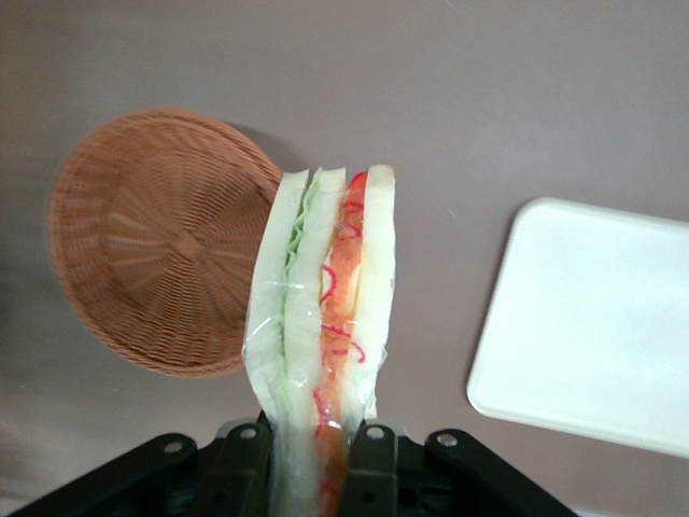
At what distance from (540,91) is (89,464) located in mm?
756

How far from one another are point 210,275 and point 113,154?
0.16 meters

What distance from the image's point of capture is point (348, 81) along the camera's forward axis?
438 millimetres

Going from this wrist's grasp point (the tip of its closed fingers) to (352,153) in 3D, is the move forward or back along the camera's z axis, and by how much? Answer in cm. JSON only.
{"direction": "forward", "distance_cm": 29.3}

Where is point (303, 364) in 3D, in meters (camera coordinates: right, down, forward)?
(-0.014, 0.031, 0.130)

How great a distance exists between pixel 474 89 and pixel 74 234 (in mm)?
464

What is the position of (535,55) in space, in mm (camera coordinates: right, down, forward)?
(189, -210, 417)

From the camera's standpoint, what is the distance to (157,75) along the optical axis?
1.486ft

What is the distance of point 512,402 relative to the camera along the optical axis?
511 mm

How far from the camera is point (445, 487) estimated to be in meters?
0.10

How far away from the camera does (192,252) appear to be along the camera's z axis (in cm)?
48.5

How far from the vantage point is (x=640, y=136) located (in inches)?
16.79

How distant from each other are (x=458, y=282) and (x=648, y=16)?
0.32 metres

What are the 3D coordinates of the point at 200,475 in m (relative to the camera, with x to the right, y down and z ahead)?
(-0.036, 0.052, 0.101)

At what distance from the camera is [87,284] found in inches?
18.98

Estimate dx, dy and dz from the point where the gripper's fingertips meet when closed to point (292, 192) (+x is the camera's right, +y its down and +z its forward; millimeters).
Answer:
(-11, -83, 16)

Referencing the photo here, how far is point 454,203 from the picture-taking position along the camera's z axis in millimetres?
460

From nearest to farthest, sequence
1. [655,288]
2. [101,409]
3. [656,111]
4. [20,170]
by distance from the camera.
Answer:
[656,111] → [655,288] → [20,170] → [101,409]

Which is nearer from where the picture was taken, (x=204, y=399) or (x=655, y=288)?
(x=655, y=288)

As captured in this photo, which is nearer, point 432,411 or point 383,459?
point 383,459

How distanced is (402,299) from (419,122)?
200 millimetres

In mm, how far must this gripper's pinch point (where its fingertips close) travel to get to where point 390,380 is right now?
376

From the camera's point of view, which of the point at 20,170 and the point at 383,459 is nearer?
the point at 383,459

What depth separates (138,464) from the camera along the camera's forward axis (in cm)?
10.2

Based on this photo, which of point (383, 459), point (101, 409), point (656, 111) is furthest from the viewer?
point (101, 409)

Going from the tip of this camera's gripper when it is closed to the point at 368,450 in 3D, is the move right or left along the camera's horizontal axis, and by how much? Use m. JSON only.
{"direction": "right", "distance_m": 0.018}

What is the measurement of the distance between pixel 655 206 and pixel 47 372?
2.540 feet
